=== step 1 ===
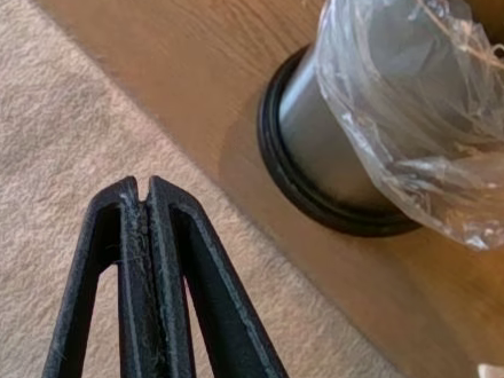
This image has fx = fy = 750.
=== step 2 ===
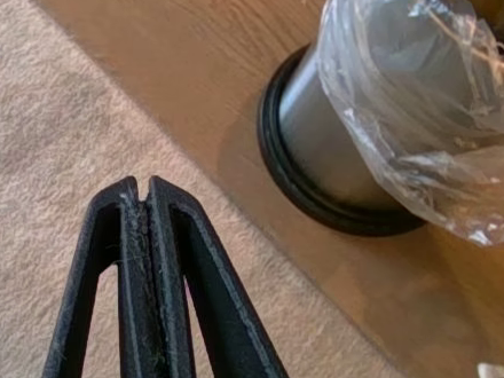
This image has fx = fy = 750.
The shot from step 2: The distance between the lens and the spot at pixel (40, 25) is 84.2 cm.
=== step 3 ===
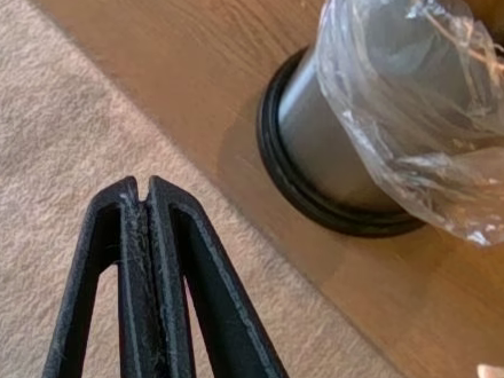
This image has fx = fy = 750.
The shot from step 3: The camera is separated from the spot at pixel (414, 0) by 55.6 cm.
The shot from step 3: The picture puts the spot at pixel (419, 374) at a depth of 79.7 cm.
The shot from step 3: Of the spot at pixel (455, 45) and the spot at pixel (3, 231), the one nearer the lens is the spot at pixel (455, 45).
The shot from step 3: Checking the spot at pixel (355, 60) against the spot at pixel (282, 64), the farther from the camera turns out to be the spot at pixel (282, 64).
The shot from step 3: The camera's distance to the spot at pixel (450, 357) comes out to 81.3 cm.
